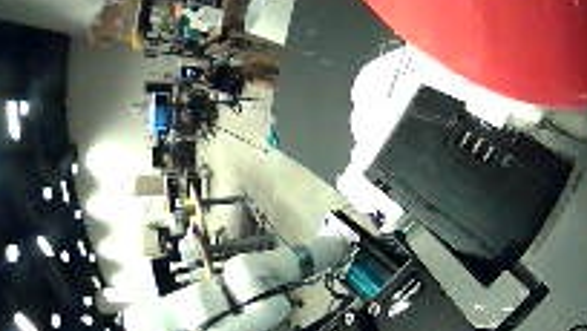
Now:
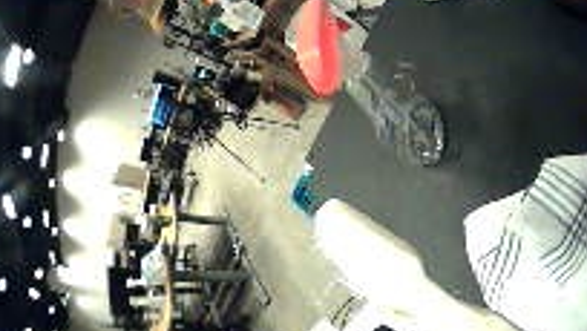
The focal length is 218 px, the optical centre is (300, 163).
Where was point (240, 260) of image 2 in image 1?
[263, 227]
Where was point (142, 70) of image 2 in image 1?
[133, 86]
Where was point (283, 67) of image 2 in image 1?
[252, 50]
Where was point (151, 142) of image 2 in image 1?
[159, 148]
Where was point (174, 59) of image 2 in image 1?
[159, 67]
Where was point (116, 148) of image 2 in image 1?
[129, 163]
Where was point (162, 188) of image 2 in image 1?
[181, 187]
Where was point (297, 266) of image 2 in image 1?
[309, 215]
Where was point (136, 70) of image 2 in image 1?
[128, 87]
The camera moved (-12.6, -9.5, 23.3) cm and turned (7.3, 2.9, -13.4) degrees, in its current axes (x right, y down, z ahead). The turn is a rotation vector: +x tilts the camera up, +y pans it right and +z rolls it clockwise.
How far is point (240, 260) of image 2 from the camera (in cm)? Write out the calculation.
In image 1: (263, 227)
Lens distortion: too large to triangulate
Depth by eye ≈ 208.2 cm
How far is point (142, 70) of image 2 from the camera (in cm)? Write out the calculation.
In image 1: (133, 86)
Lens distortion: too large to triangulate
Depth by eye ≈ 407.1 cm
